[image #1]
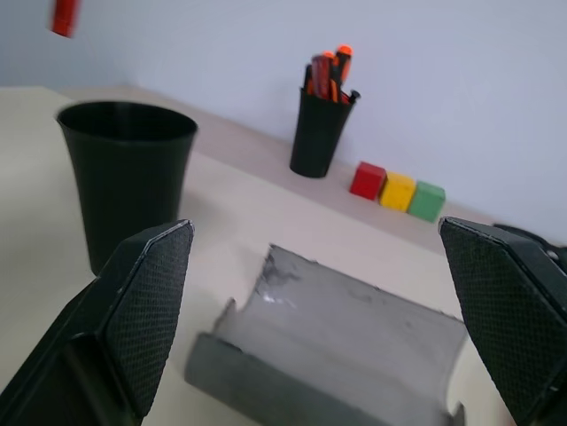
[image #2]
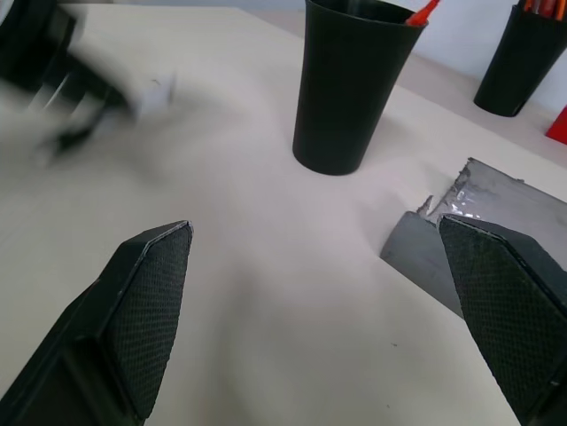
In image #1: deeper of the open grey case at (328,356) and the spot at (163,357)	The open grey case at (328,356).
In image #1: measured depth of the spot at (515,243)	73 millimeters.
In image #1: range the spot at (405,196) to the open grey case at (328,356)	307 millimeters.
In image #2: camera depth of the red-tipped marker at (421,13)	213 millimeters.
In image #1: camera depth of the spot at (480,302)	80 millimeters.
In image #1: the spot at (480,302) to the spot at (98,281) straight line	81 millimeters.
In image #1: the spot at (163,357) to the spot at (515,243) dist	81 millimeters.
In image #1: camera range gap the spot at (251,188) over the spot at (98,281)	379 millimeters.
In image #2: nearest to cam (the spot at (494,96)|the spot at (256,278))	The spot at (256,278).
